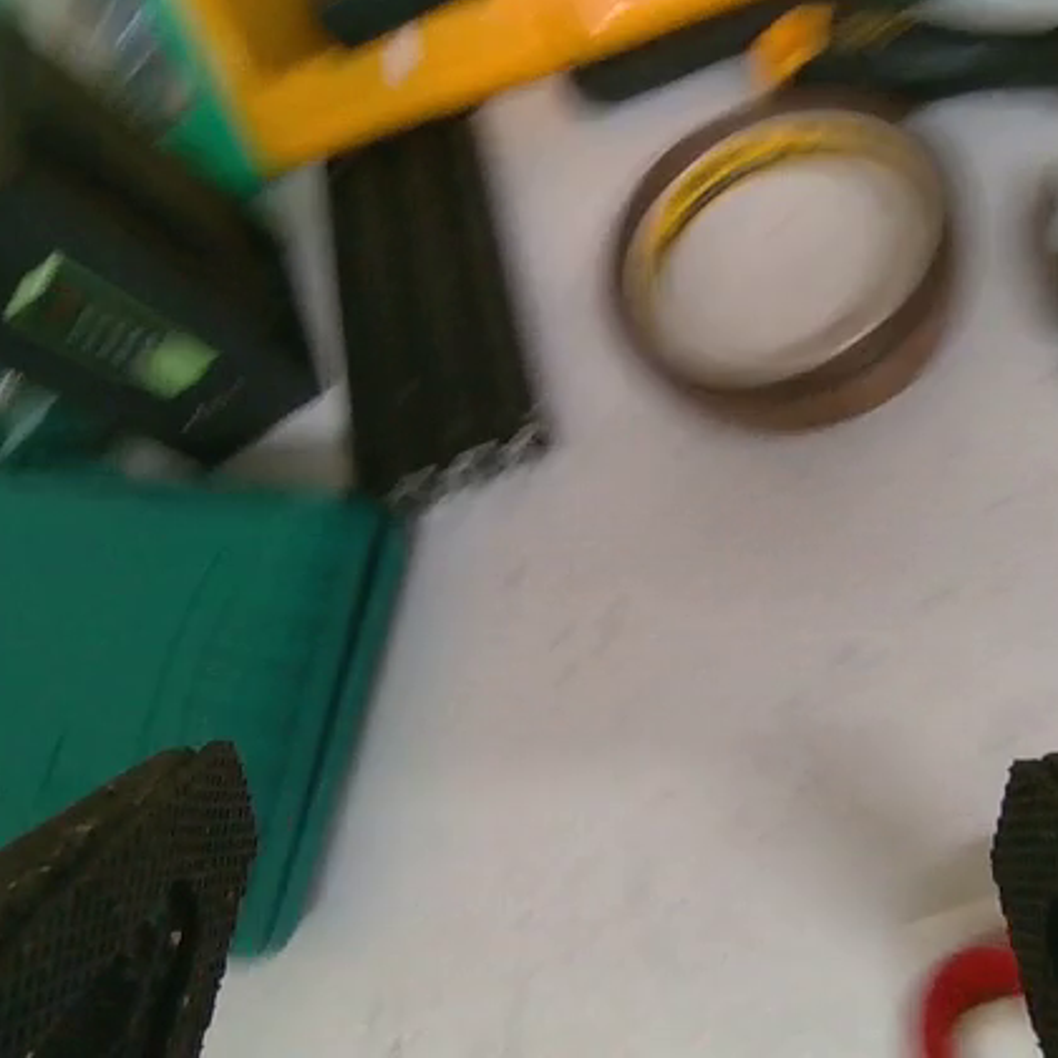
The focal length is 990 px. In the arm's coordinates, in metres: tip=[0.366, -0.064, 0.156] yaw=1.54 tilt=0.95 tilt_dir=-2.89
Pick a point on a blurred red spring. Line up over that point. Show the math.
Blurred red spring: at (971, 998)
Spot straight below the gripper: (876, 878)
Offset right in the picture ≈ 0.017 m
Offset up in the picture ≈ -0.023 m
Picture right, in the arm's axes = (cos(yaw), sin(yaw)) = (cos(1.54), sin(1.54)) = (0.031, 1.000)
Picture up, in the arm's axes = (-sin(yaw), cos(yaw)) = (-1.000, 0.031)
Move = offset right × picture right + offset up × picture up = 0.017 × (0.031, 1.000) + (-0.023) × (-1.000, 0.031) = (0.024, 0.016) m
Goal = tip + move = (0.366, -0.064) + (0.024, 0.016) = (0.390, -0.048) m
Length of the move = √(0.024² + 0.016²) = 0.029 m
Lined up already (within 0.02 m)? 0.029 ≥ 0.02, so no
